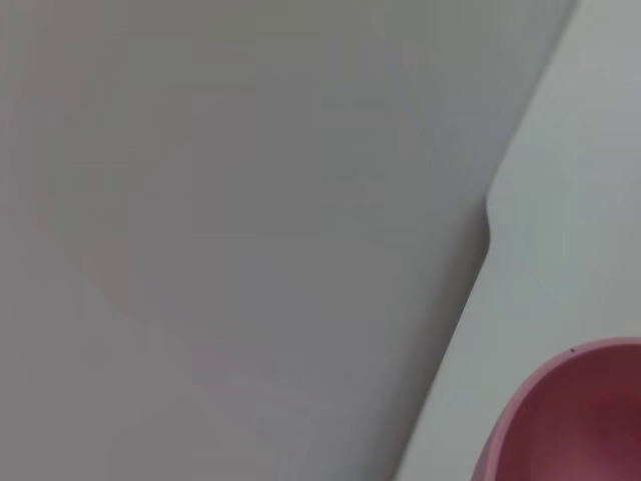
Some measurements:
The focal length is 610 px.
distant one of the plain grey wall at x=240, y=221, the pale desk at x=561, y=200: the pale desk
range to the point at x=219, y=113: 0.338 m
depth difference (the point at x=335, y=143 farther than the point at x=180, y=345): 0.056 m
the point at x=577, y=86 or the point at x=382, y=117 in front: the point at x=382, y=117
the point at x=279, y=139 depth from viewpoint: 0.366 m
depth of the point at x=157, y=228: 0.322 m
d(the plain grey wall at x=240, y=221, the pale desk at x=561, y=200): 0.240 m
